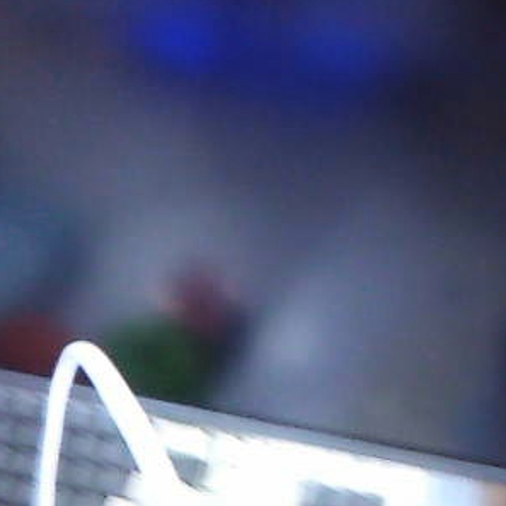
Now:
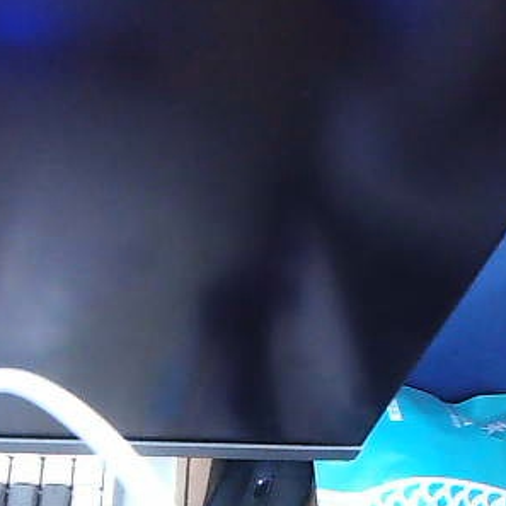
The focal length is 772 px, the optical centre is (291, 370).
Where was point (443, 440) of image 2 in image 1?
out of view
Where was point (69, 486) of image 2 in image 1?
[379, 495]
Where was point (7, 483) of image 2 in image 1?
[326, 483]
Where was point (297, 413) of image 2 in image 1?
out of view
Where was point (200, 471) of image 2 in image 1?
[498, 503]
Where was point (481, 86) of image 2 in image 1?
out of view
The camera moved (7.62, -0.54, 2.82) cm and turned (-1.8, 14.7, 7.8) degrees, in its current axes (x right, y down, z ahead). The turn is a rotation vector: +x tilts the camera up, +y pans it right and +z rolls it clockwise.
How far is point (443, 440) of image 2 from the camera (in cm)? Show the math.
Match in image 1: out of view, so can't triangulate
Depth ≈ 54.2 cm
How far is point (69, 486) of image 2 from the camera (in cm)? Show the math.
Match in image 1: (379, 495)
Lens distortion: small
Without the rotation = (379, 495) rotated by (1.8, -14.7, -7.8) degrees = (195, 471)
Shift in x = 195 - 69 = 126 px
Pixels from centre = 195 - 291 = -96 px
Depth = (focal length × move right - pixels from centre × move ahead) / shift = (772 × 7.62 - (-96) × 2.82) / 126 = (5882.64 - (-270.72)) / 126 = 6153.36 / 126 = 48.8 cm
